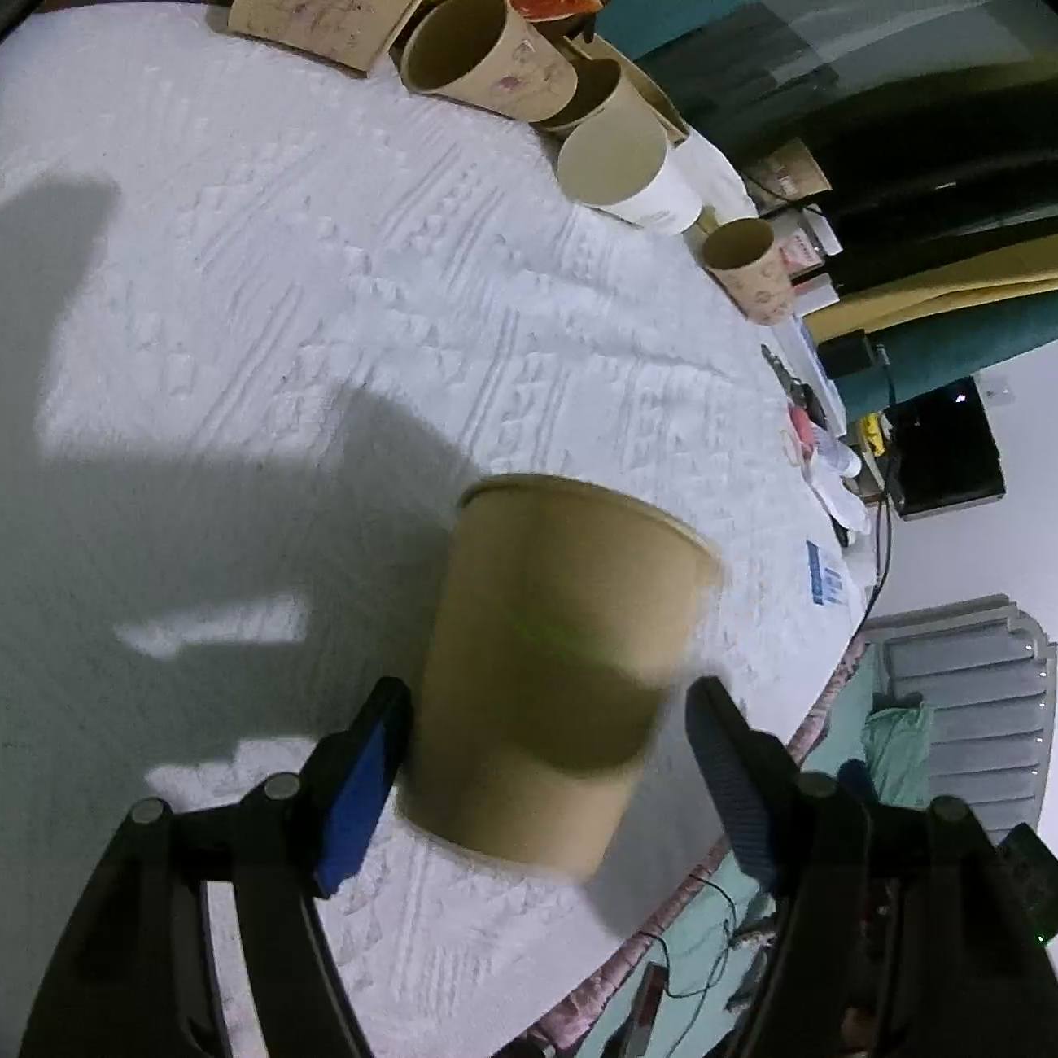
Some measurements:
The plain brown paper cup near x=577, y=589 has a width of 5 cm.
